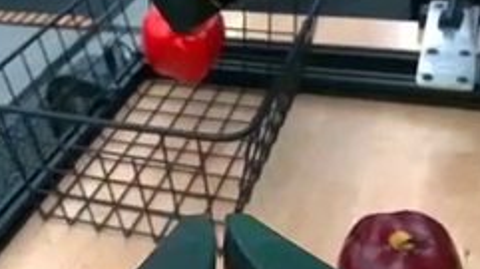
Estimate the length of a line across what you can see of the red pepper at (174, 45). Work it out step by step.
Physical size ≈ 7.3 cm
Edges: (143, 41), (220, 51)
Size in pixels = √((220 − 143)² + (51 − 41)²) = 78 px
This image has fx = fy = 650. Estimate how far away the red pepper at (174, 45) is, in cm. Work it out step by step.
Distance from the camera = focal length × physical size ÷ size in pixels = 650 × 7.3 ÷ 78 = 60.8 cm
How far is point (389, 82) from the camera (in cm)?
61.2
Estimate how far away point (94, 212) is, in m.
0.536
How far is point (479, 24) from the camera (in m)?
0.618
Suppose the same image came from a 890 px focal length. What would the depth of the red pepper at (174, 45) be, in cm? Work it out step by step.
Distance from the camera = focal length × physical size ÷ size in pixels = 890 × 7.3 ÷ 78 = 83.3 cm
